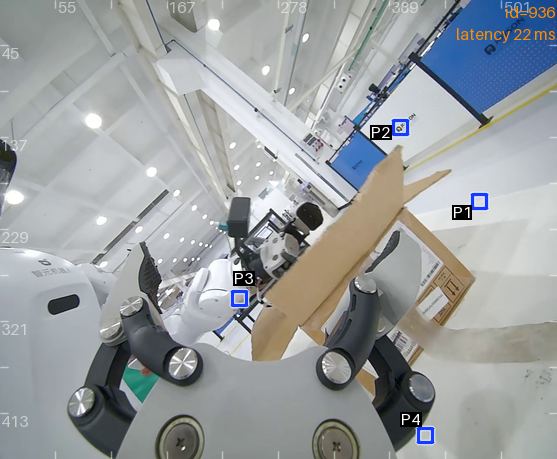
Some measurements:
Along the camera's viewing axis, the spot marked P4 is 19.7 centimeters out.
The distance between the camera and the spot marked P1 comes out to 39.7 centimeters.
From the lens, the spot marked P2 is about 313.6 centimeters away.
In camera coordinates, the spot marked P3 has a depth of 37.5 centimeters.
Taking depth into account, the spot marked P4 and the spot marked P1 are 44.0 centimeters apart.
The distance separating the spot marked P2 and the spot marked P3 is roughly 390.7 centimeters.
